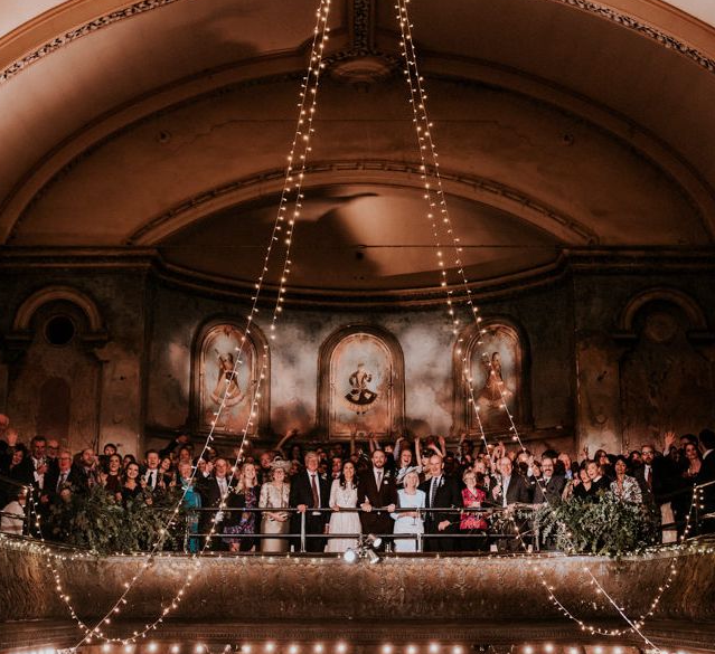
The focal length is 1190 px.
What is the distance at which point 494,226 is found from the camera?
18609 millimetres

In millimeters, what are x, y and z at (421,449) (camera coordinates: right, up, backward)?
(869, -1678, -16289)

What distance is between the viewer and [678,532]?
1242 cm

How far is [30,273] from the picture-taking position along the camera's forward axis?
56.8 feet

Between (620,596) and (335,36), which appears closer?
(620,596)

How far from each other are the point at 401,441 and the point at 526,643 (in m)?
3.09

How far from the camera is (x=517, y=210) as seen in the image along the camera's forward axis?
17469 mm

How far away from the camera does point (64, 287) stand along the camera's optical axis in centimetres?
1724

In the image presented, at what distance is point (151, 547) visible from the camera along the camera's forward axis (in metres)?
13.0

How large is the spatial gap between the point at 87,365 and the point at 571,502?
7.70m

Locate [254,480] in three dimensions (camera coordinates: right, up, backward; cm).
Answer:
(-118, -176, -1369)

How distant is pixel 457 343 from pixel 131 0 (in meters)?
7.69

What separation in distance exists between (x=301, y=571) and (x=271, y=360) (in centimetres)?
651

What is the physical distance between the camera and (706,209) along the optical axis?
17194 millimetres

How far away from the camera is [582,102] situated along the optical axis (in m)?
17.5

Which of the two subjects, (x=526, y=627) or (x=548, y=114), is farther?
(x=548, y=114)

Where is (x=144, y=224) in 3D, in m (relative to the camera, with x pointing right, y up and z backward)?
(-3.10, 1.50, -17.41)

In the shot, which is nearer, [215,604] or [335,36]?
[215,604]

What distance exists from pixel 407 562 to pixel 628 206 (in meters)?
7.04

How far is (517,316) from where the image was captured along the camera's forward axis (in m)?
18.8

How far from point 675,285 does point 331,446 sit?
226 inches
